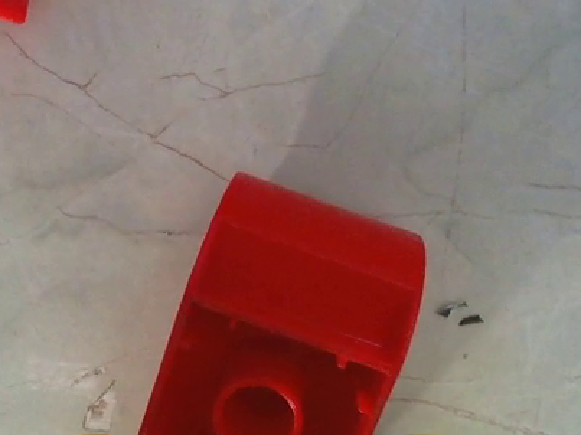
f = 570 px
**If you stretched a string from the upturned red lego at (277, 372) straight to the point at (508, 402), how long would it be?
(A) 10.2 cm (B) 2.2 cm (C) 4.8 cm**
C

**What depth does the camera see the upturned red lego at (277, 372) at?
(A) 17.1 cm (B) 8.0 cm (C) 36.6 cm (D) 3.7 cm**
B

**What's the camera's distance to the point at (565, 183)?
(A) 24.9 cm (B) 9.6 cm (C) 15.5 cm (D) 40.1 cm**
B

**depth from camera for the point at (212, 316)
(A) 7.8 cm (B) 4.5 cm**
A

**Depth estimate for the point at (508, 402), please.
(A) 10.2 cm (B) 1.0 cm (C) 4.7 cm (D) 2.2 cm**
A

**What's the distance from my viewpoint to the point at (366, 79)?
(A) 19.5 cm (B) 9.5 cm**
B

